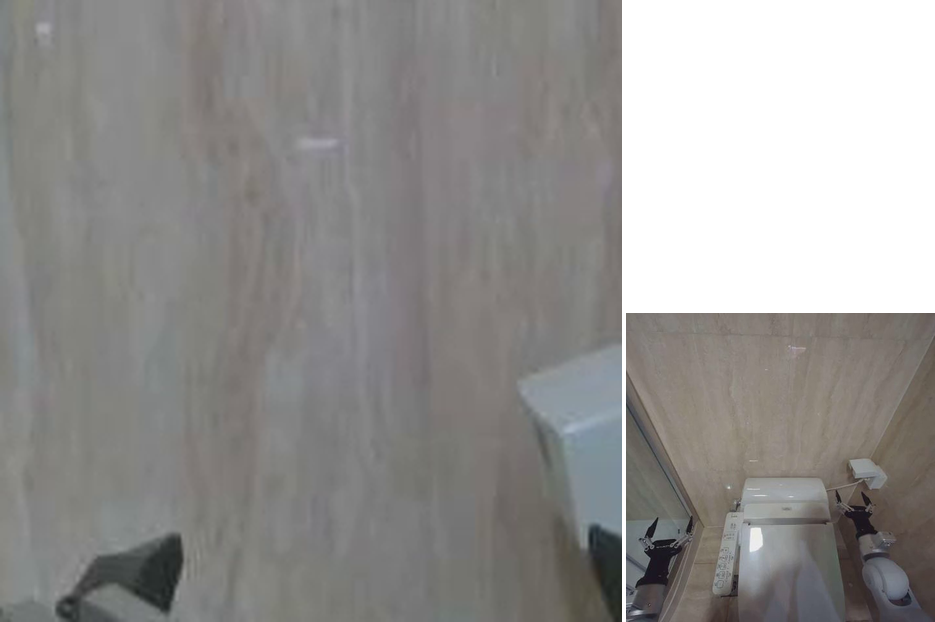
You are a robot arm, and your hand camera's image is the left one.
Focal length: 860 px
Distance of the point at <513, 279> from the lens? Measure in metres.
0.414 m
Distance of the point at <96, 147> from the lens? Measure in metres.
0.431 m
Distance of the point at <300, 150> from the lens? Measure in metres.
0.423 m
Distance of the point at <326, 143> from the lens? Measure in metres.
0.422 m
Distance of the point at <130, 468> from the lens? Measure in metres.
0.424 m
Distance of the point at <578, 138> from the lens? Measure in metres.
0.416 m
